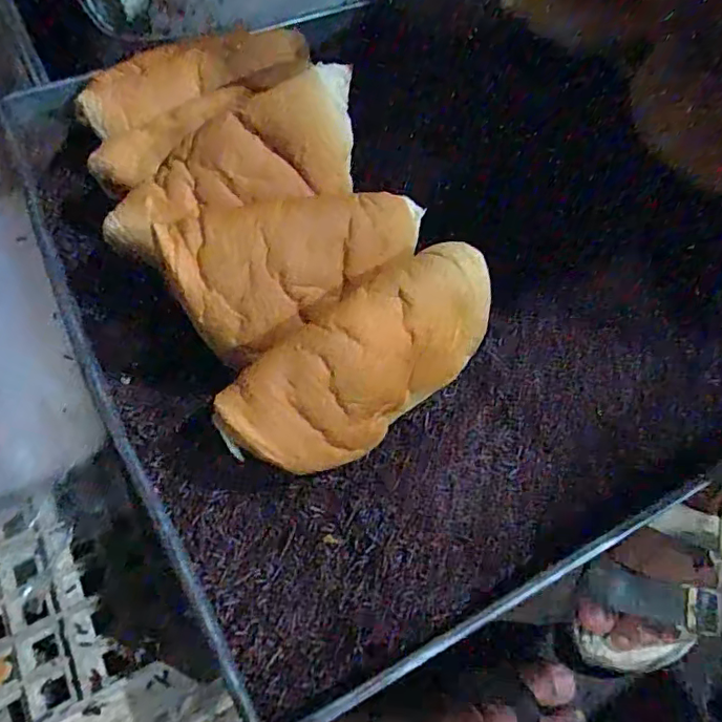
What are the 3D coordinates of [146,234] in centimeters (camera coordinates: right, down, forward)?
(-11.3, -6.7, 31.3)

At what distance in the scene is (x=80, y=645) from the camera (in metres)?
0.31

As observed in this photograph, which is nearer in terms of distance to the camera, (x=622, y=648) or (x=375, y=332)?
(x=375, y=332)

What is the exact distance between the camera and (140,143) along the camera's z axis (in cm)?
35.3

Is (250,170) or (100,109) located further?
(100,109)

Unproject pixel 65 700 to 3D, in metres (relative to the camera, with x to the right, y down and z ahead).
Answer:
(-0.149, 0.171, 0.298)

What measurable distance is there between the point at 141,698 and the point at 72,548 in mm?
89

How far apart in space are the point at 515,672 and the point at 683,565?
16.4 centimetres

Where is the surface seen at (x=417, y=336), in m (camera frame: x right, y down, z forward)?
(0.027, -0.012, 0.283)

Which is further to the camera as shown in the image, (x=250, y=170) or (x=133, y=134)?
(x=133, y=134)

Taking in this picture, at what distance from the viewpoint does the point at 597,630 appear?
0.51 m

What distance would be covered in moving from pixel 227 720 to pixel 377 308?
0.734ft

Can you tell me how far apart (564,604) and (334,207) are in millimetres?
406

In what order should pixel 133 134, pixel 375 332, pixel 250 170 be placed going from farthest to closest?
pixel 133 134 → pixel 250 170 → pixel 375 332

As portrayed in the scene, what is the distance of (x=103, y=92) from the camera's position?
37.4 cm

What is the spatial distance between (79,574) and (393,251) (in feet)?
0.81

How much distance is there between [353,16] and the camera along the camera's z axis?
0.49 metres

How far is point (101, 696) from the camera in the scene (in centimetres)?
29.8

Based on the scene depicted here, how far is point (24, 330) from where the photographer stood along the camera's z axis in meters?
0.39

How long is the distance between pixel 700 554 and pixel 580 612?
109mm

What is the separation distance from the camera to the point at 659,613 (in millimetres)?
494

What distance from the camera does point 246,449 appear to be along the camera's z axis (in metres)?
0.28

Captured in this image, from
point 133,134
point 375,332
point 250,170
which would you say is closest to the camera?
point 375,332
